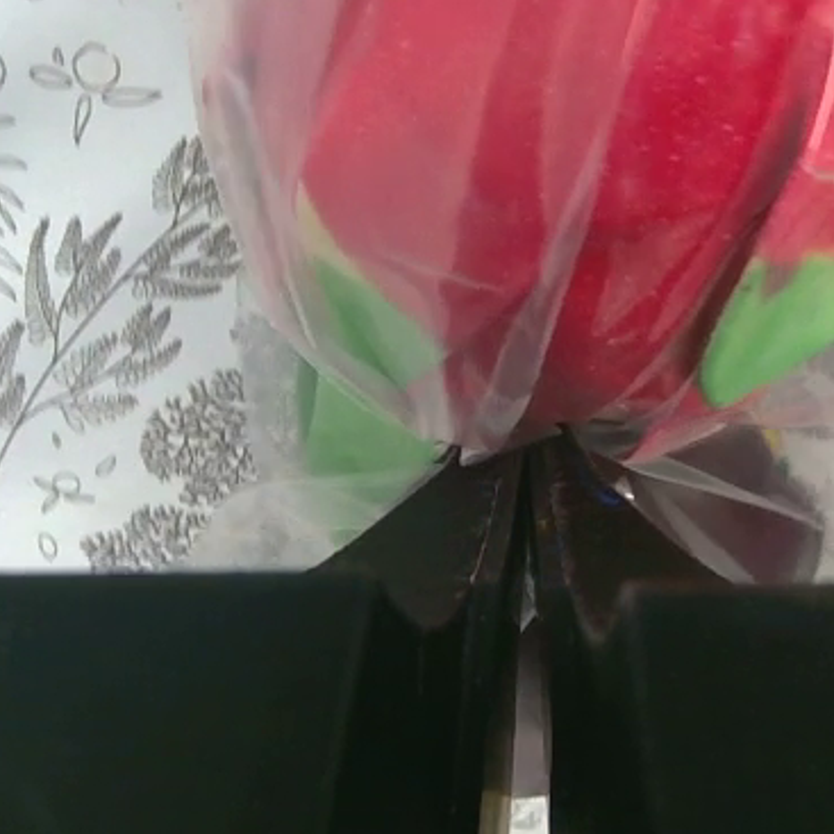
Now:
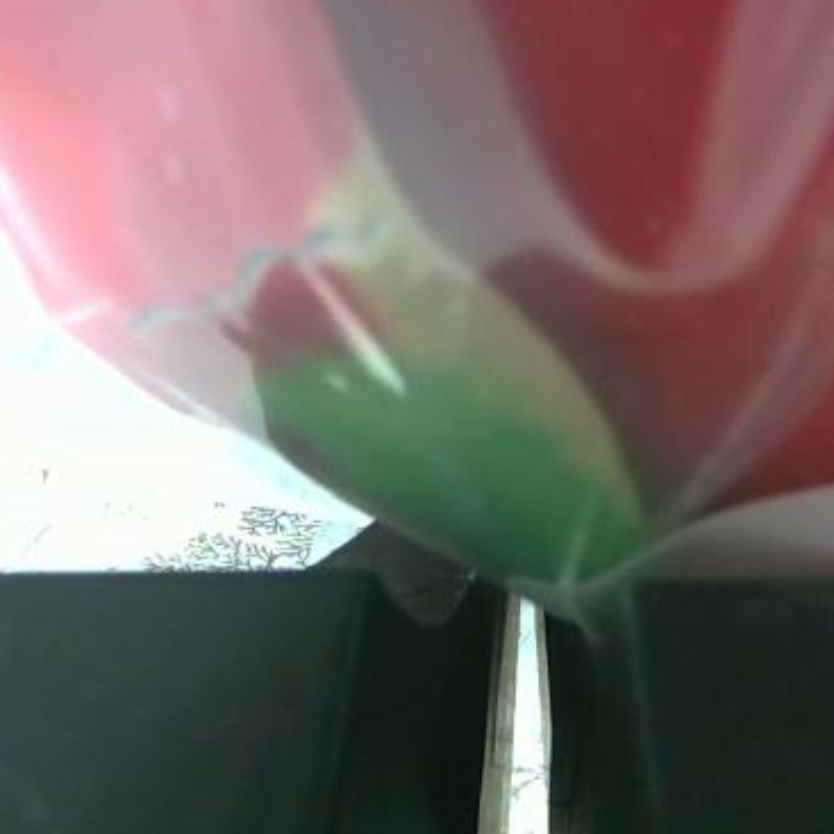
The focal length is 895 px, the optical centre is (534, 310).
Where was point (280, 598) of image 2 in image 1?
on the gripper
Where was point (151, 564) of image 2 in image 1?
[91, 546]
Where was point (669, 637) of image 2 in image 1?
on the gripper
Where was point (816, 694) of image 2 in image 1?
on the gripper
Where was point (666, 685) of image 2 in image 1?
on the gripper
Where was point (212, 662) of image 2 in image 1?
on the gripper
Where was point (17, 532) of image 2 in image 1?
out of view
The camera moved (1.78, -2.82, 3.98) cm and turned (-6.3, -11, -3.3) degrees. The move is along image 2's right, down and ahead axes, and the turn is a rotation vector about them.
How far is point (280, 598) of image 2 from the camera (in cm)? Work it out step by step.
Match in image 1: it moves with the camera, so can't triangulate
Depth ≈ 3.3 cm
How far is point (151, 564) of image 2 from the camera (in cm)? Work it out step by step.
Match in image 1: (91, 546)
Lens distortion: small
With the camera's turn undone = (91, 546) rotated by (6.3, 11, 3.3) degrees = (286, 412)
Disparity in y = 412 − 564 = -152 px
Pixels from centre = 412 − 310 = 102 px
Depth = (focal length × move down − pixels from centre × move ahead) ÷ disparity = (895 × (-2.82) − 102 × 3.98) ÷ (-152) = (-2523.9 − 405.96) ÷ (-152) = -2929.86 ÷ (-152) = 19.3 cm
